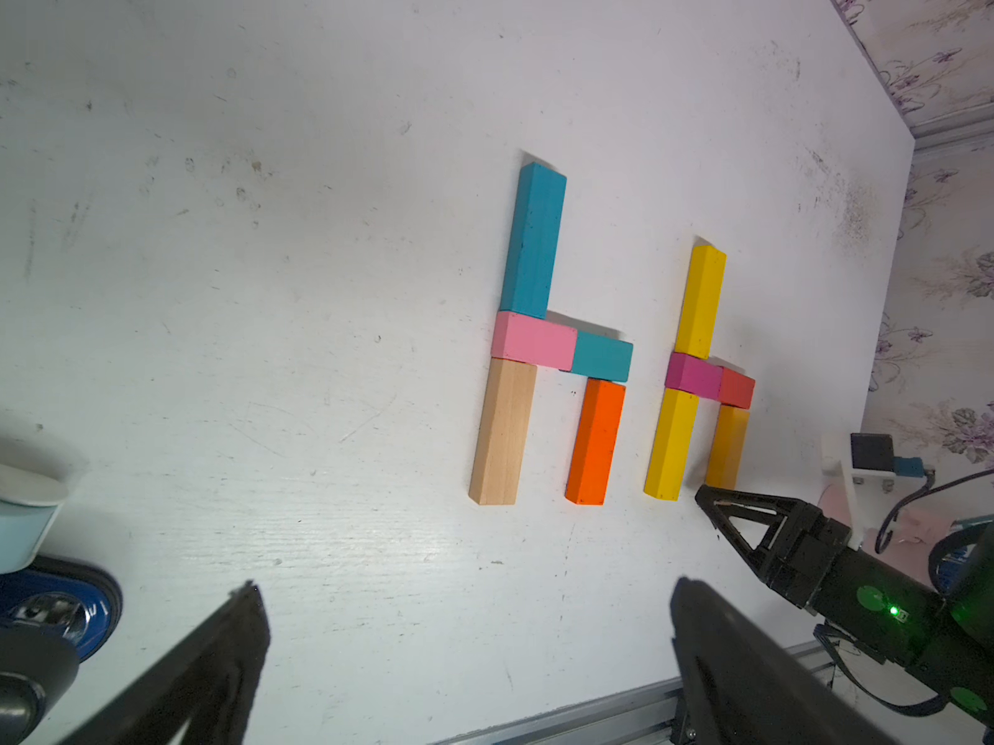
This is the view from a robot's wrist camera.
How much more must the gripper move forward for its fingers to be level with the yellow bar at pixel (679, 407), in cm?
Still 24.8 cm.
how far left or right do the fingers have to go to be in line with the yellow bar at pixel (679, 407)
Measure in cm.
Looks like 17.6 cm to the right.
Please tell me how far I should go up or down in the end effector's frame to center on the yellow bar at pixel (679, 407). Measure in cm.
Go 10.5 cm down.
